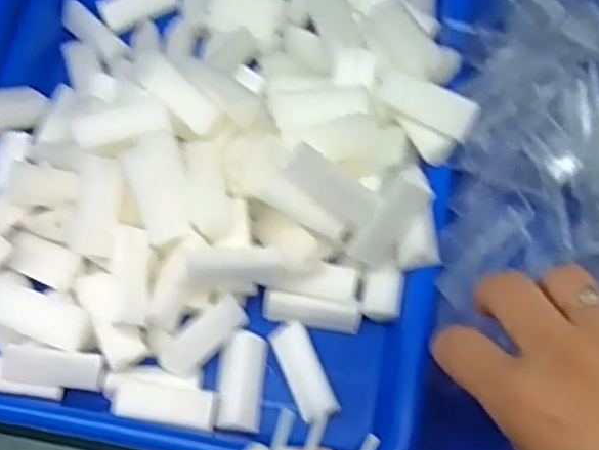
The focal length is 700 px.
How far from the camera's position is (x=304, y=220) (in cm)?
33.6

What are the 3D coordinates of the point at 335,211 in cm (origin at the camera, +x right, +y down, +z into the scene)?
(1.6, -0.5, 33.1)

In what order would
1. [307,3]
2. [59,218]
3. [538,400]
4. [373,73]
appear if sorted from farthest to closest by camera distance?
[307,3] > [373,73] > [59,218] > [538,400]

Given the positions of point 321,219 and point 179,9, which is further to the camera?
point 179,9

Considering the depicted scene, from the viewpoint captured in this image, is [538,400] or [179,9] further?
[179,9]

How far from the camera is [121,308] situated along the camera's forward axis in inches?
12.00

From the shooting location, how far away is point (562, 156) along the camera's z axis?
357mm

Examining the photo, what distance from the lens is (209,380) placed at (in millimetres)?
331

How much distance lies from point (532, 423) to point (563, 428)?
0.034 feet

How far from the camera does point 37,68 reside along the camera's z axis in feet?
1.345

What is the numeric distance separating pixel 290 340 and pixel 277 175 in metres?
0.078

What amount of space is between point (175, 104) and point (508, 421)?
20.8 cm

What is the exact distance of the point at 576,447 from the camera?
23.3cm

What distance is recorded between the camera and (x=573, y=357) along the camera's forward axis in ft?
0.782

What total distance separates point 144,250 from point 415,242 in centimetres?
12.5

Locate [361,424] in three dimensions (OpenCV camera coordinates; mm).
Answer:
(29, 95, 326)

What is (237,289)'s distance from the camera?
0.337 meters

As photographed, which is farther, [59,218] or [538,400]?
[59,218]

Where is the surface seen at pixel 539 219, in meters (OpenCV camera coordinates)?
(0.116, -0.001, 0.357)

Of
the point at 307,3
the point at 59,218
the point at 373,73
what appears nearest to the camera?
the point at 59,218

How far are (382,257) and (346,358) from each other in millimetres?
52

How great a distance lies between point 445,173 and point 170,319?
0.505ft

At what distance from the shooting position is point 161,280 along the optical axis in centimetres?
32.3
